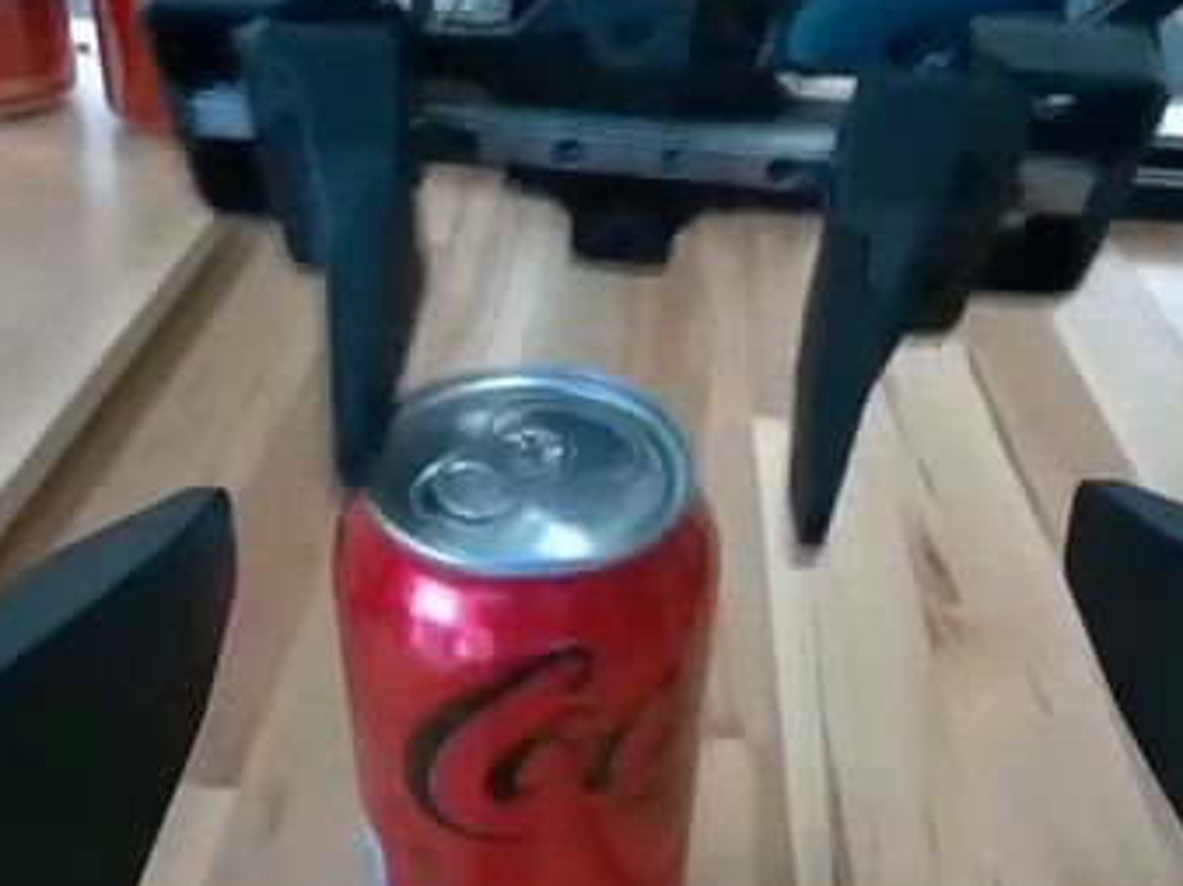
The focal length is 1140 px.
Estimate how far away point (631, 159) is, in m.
0.22
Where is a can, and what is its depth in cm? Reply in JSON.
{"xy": [523, 632], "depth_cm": 15.4}
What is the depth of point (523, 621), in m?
0.15
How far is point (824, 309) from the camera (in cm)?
17.4
